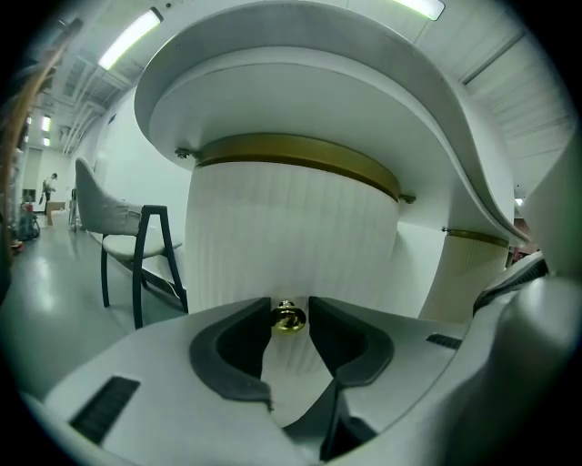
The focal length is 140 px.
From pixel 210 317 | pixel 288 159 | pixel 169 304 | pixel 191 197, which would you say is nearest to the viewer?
pixel 210 317

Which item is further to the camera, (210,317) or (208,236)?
(208,236)

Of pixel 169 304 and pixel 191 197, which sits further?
pixel 169 304

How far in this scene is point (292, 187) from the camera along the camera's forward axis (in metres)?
0.10

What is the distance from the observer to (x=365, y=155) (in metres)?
0.11

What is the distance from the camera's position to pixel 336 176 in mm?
106

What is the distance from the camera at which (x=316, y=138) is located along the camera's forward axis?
4.16 inches

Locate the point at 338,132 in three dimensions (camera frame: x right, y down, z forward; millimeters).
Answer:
(40, -80, 95)

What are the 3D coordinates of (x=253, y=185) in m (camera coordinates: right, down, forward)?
(-0.029, -0.036, 0.104)

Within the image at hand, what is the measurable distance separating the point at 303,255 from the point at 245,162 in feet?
0.29

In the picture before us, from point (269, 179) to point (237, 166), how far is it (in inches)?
1.24

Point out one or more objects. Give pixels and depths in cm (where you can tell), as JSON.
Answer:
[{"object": "single brass knob", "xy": [289, 319], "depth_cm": 9.5}, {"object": "table", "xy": [300, 96]}, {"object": "chair", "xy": [114, 217]}, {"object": "drawer", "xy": [291, 238], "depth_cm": 10.4}]

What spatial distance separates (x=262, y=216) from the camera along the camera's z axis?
10.4 centimetres

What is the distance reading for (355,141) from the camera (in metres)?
0.10

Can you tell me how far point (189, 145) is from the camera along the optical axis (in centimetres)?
12.5

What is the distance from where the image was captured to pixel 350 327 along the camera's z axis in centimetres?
5.7

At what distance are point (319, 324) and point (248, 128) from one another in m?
0.17

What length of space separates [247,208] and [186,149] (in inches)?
5.14
